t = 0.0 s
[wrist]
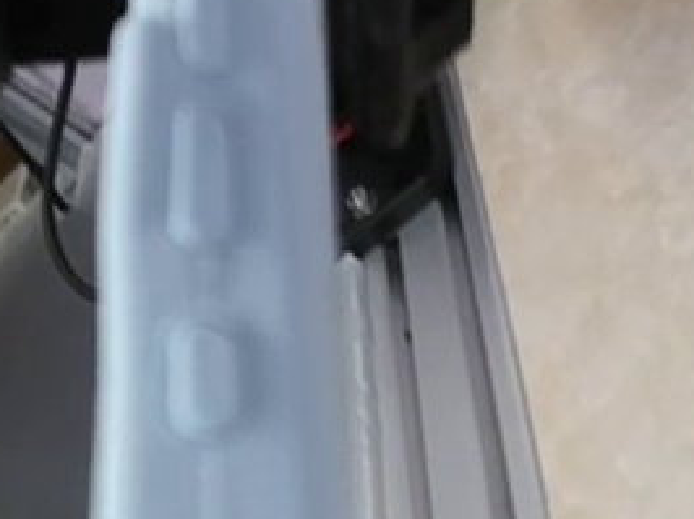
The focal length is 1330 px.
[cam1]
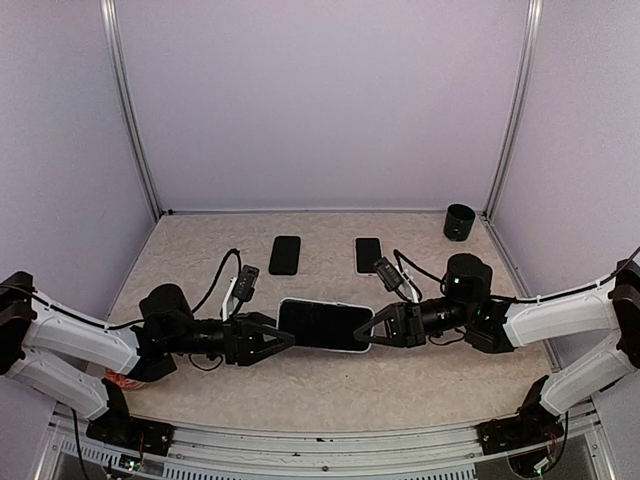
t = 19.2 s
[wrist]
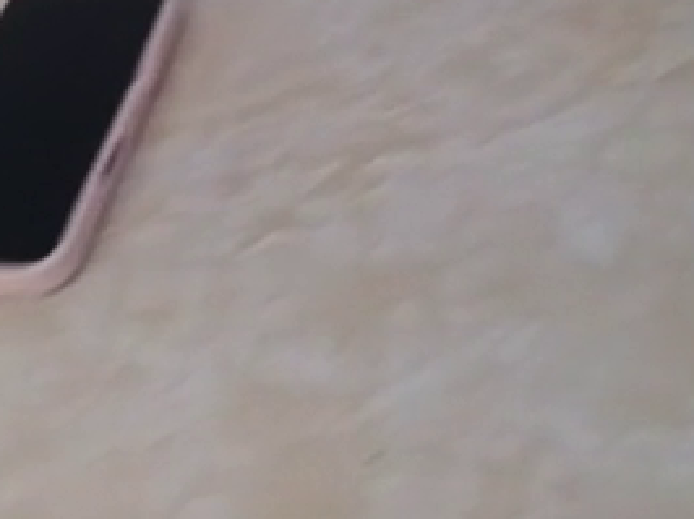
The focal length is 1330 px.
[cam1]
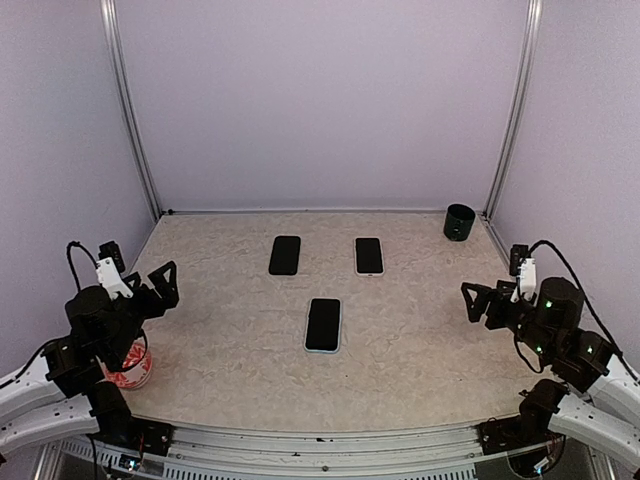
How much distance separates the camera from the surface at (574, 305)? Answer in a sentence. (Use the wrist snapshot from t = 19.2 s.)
Judging by eye, the surface at (574, 305) is 367 mm from the camera.
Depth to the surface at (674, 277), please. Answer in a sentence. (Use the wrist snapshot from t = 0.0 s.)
The distance between the lens and the surface at (674, 277) is 381 mm.
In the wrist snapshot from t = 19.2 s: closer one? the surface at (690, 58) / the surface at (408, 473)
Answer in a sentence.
Of the surface at (408, 473) and the surface at (690, 58), the one nearer the lens is the surface at (408, 473).
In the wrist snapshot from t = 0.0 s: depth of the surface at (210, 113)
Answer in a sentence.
Seen from the camera, the surface at (210, 113) lies at a depth of 77 mm.
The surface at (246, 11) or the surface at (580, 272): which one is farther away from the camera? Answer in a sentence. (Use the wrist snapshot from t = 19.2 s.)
Of the surface at (246, 11) and the surface at (580, 272), the more remote from the camera is the surface at (246, 11).
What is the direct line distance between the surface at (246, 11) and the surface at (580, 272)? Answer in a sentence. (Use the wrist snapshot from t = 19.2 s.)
The straight-line distance between the surface at (246, 11) and the surface at (580, 272) is 177 mm.
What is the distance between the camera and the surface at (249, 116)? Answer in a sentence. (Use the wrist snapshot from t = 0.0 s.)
In camera coordinates, the surface at (249, 116) has a depth of 78 mm.
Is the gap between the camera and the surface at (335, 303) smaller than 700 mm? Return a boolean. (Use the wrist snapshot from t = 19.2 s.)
true
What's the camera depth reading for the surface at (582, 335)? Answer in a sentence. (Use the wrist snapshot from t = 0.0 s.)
From where the picture was taken, the surface at (582, 335) is about 398 mm away.
